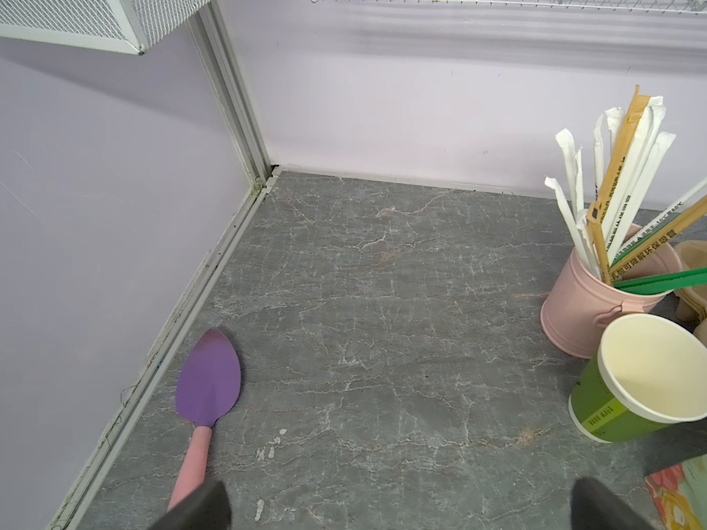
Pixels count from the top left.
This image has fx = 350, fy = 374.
If the robot turned its wrist camera as little as possible so that the pink cup at (583, 303) ended up dead centre, would it turn right or left? right
To crop the green paper cup at (648, 385) out of this picture while leaving the purple spatula at (208, 387) in, which edge, right or left, should the crop come from? right
Suppose I flip the picture like a mirror. Where does the purple spatula at (208, 387) land relative to the pink cup at (583, 303): right or left? right
With y pointing up, when moving the mouse from the pink cup at (583, 303) to the green paper cup at (648, 385), is the vertical offset negative or positive? negative
To get the green paper cup at (648, 385) closer to the gripper, should someone slide it left or right in the camera image? left
